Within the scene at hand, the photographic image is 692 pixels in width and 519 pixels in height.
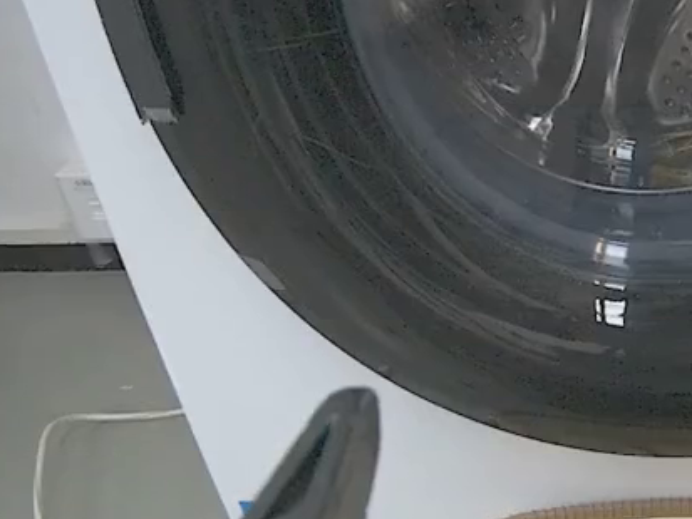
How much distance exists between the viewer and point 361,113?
43.2 cm

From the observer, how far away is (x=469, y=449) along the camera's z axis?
51.3 cm

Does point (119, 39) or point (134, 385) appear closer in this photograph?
point (119, 39)

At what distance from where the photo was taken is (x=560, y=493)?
51.3 centimetres

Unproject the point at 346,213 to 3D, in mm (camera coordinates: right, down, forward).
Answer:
(2, -23, 424)

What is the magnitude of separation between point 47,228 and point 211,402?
0.765 metres

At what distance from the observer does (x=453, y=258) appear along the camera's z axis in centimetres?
43.0

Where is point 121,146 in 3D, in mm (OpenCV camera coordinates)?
(-108, -55, 470)

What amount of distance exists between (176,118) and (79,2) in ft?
0.235

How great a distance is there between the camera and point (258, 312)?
503 mm

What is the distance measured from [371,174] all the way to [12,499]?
0.610m

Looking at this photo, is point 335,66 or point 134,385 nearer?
point 335,66

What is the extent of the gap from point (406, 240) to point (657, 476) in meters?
0.227

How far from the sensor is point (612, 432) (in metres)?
0.421

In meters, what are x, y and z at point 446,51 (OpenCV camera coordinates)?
(0.052, -0.105, 0.437)

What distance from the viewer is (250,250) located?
439 millimetres

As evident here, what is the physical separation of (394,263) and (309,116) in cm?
7.8

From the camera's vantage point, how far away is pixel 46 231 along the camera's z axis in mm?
1239

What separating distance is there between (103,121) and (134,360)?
594mm

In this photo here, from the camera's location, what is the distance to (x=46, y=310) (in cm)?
116.3
